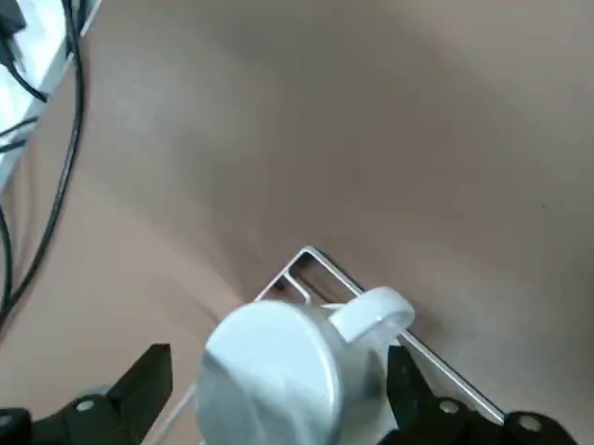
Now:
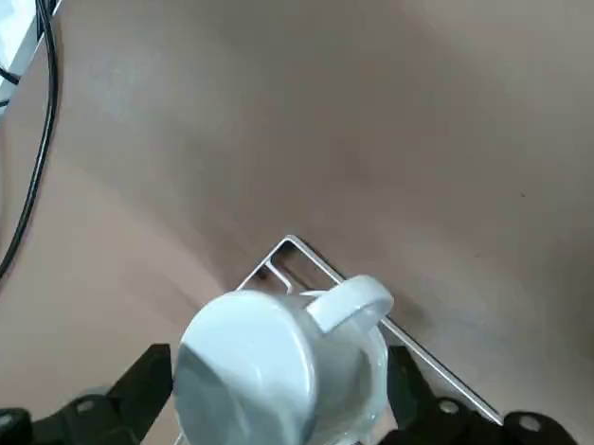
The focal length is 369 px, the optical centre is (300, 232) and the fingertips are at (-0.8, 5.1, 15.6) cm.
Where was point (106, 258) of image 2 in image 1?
[126, 271]
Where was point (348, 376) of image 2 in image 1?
[370, 385]
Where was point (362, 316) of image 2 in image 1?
[383, 327]
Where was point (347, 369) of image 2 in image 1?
[369, 379]
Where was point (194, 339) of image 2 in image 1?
[217, 347]
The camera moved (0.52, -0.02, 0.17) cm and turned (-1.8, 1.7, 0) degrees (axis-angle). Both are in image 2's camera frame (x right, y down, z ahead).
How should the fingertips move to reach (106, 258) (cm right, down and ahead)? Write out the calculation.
Match in image 1: (126, 271)
Lens distortion: small
Without the rotation = (126, 271) rotated by (1.8, -1.7, 0) degrees = (113, 260)
Parallax in x = 113 - 106 = 7 px, too small to triangulate
Estimated depth ≈ 29.9 cm
Right of the camera ≈ -15.9 cm
Down from the camera ≈ 2.2 cm
From the fingertips = (right, down, depth) - fingertips = (-15.9, 2.2, 29.9) - (-0.8, 5.1, 15.6) = (-15.1, -2.9, 14.3) cm
If I closed now, would that point be between the fingertips? no
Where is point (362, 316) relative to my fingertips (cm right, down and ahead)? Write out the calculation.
Match in image 1: (383, 327)
Lens distortion: small
Without the rotation = (383, 327) rotated by (1.8, -1.7, 0) degrees = (371, 314)
Parallax in x = 371 - 362 = 9 px, too small to triangulate
Estimated depth ≈ 15.7 cm
Right of the camera = (x - centre x) × depth / focal length = (362 - 300) × 15.7 / 369 = 2.6 cm
Down from the camera = (y - centre y) × depth / focal length = (316 - 232) × 15.7 / 369 = 3.6 cm
From the fingertips = (right, down, depth) - fingertips = (2.6, 3.6, 15.7) - (-0.8, 5.1, 15.6) = (3.4, -1.5, 0.1) cm
If I closed now, would that point be between the fingertips? maybe
